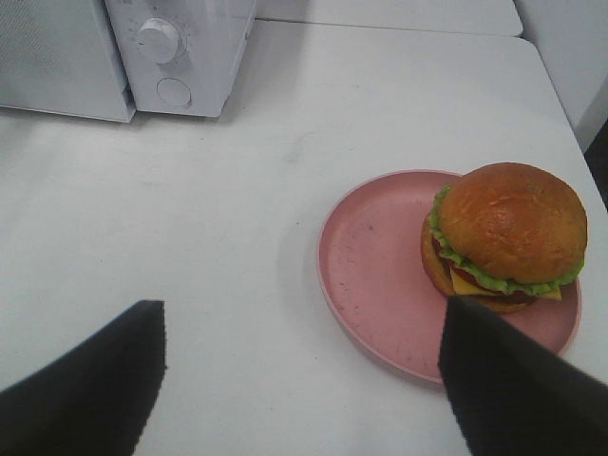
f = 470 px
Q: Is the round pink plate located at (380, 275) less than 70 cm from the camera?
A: yes
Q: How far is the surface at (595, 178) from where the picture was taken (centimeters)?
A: I'd say 54.6 cm.
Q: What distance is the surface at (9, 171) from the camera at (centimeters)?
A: The camera is 48.5 cm from the surface at (9, 171).
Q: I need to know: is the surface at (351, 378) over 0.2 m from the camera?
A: yes
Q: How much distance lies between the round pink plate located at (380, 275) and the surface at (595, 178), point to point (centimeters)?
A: It's about 31.3 cm.
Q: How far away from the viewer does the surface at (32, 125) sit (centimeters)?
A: It's roughly 53.0 cm from the lens.
